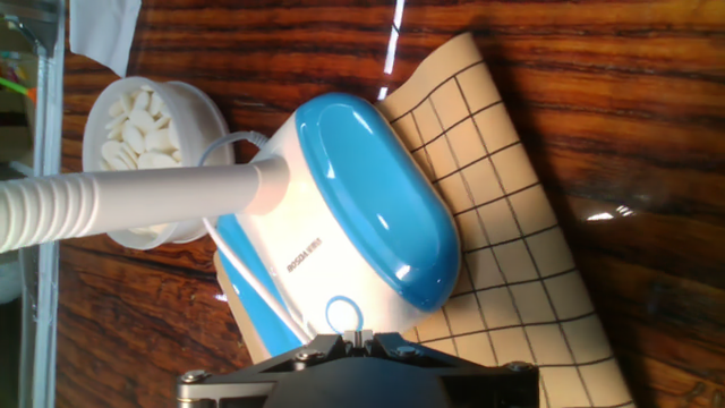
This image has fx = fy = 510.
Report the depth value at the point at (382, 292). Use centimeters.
~29.9 cm.
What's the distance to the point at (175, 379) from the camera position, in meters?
~0.466 m.
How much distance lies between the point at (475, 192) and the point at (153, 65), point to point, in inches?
~12.5 in.
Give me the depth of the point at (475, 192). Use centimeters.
~27.9 cm.
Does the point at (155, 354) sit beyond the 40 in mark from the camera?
No.
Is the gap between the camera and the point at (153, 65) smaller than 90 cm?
Yes.
